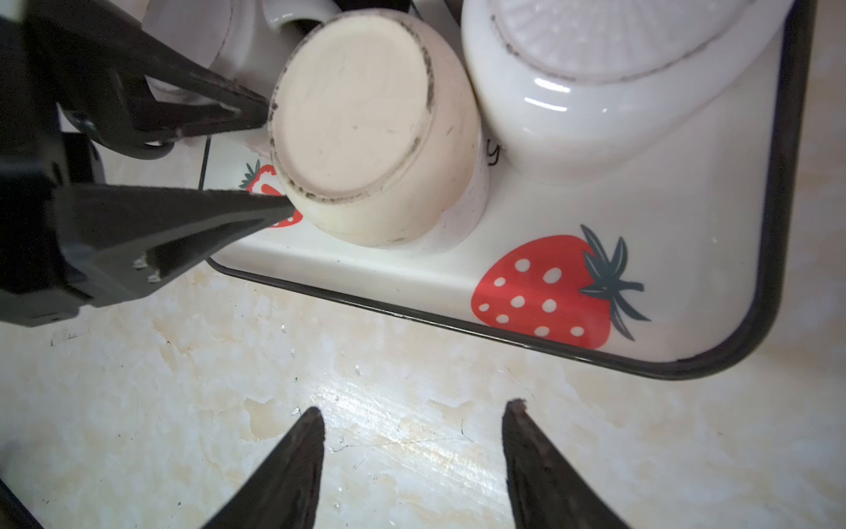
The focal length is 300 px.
1. the tray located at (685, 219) relative to the jaws, all three axes please
Answer in a sentence.
To land the fingertips on the tray, translate the gripper 14.1 cm right, 3.4 cm up and 7.7 cm forward.
2. To center the gripper on the mug located at (374, 125), go left or right? Answer in a sentence.
For alignment with the mug located at (374, 125), the direction of travel is left.
3. Please tell me how far I should go up or down in the gripper frame to center on the mug located at (374, 125). Answer in a sentence.
In the wrist camera image, the vertical offset of the mug located at (374, 125) from the gripper's pointing line is 7.8 cm up.
